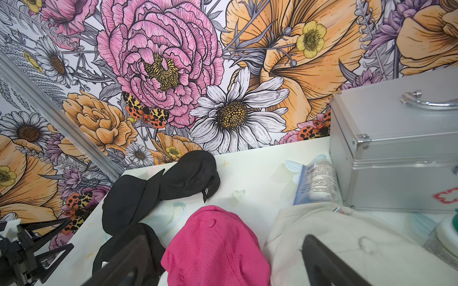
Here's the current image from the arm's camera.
**Lateral shift needed to align the end effector with the hot pink cap at pixel column 216, row 247? Report lengths in centimeters.**
1.5 centimetres to the left.

**If the gripper moves 9 centimetres in the direction it points, is it still short of the silver metal case at pixel column 396, row 153, or not? (Y/N)**
Y.

**Exercise: find the lateral displacement from the fingertips to the cream cap at pixel column 334, row 237. Report lengths in centimeters.**
12.6 centimetres to the right.

**Suppose you drive the end effector forward by 9 centimetres. Would you still come up short of the cream cap at pixel column 334, row 237? (Y/N)**
N.

**Q: how far are the fingertips from the small tube at pixel column 318, row 183? Report lengths in centimeters.**
31.5 centimetres.

**Measure the sideways offset of the silver metal case at pixel column 396, row 153 from the jaws. Report lengths in centimeters.**
23.4 centimetres to the right.

